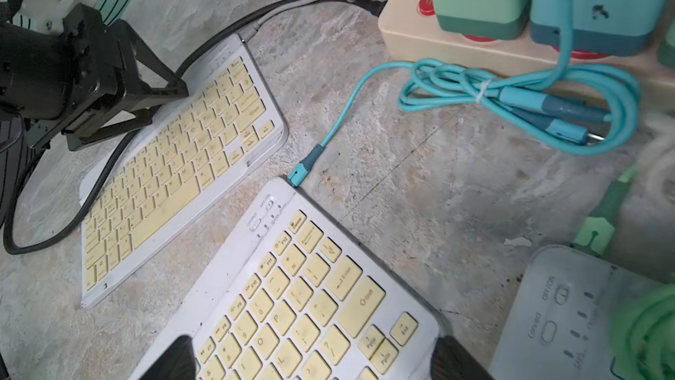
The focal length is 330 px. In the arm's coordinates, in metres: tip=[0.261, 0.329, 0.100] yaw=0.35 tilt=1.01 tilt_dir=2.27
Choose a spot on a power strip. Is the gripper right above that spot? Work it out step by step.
Power strip: at (403, 30)
Spot straight below the gripper: (398, 350)
Error right in the picture ≈ 0.031 m
Error up in the picture ≈ 0.166 m
Picture right, in the arm's axes = (cos(yaw), sin(yaw)) = (cos(0.35), sin(0.35)) = (0.939, 0.343)
Picture up, in the arm's axes = (-sin(yaw), cos(yaw)) = (-0.343, 0.939)
Move = error right × picture right + error up × picture up = 0.031 × (0.939, 0.343) + 0.166 × (-0.343, 0.939) = (-0.028, 0.167) m
Target = tip + move = (0.261, 0.329) + (-0.028, 0.167) = (0.233, 0.496) m
Length of the move = √((-0.028)² + 0.167²) = 0.169 m
Lined up (within 0.02 m)? 0.169 ≥ 0.02, so no
